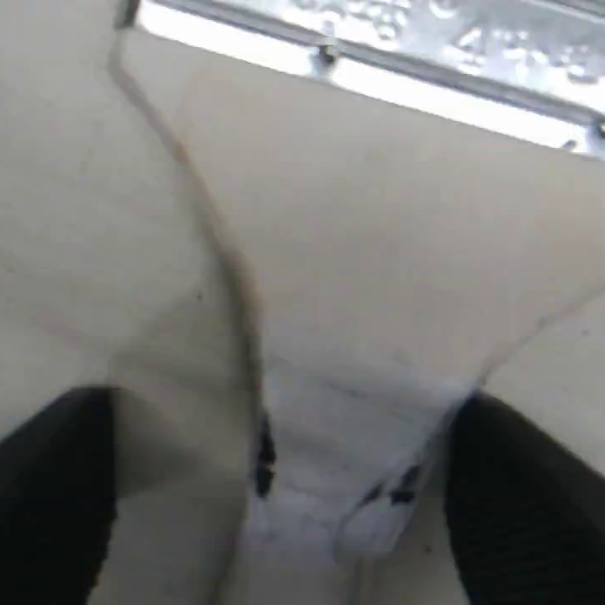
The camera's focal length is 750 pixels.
[request] If a spotlight sweeping sideways lit the wooden handle at column 317, row 470 first and then the silver ferrule at column 485, row 92, which way was it moving, left or right?
[reply] right
[request] Measuring each object's horizontal distance from the right edge of the image, which is farther, the silver ferrule at column 485, row 92 or the wooden handle at column 317, row 470?
[reply] the wooden handle
